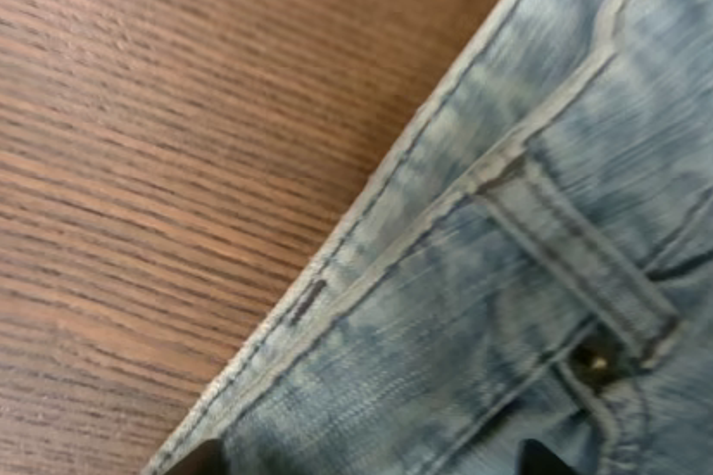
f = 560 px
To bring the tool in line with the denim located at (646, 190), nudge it right.
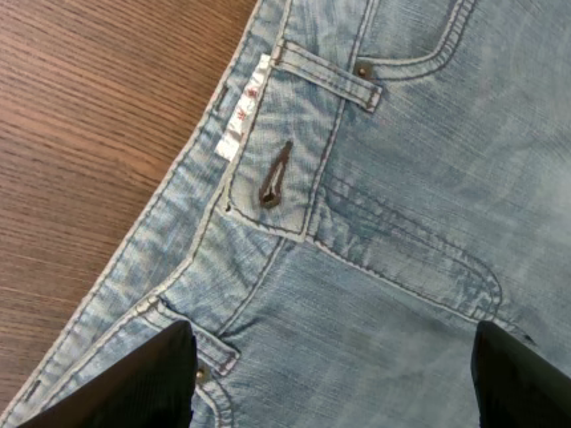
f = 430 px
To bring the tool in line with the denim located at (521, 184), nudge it right.
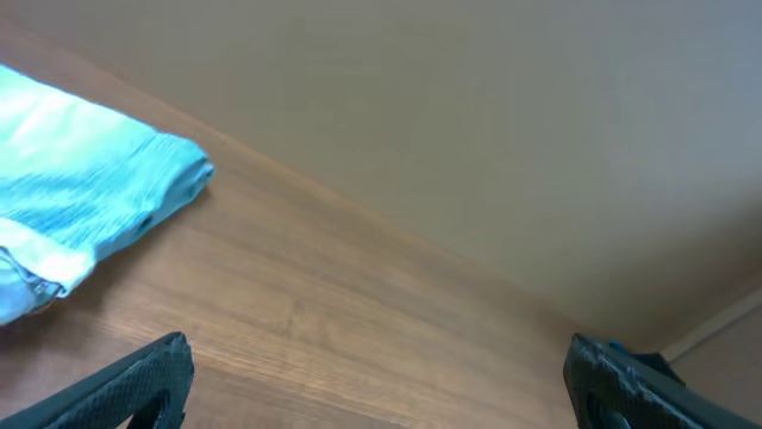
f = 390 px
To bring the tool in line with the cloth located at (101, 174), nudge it left.
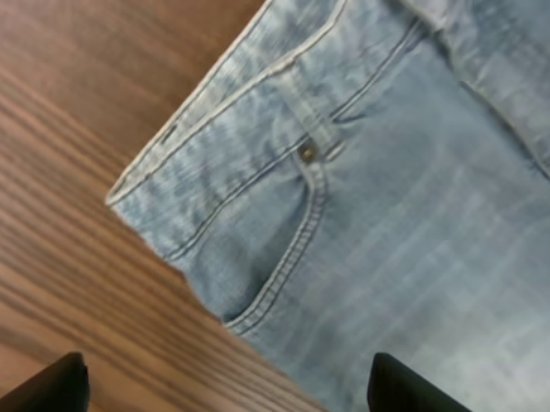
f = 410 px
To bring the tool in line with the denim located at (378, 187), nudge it right.
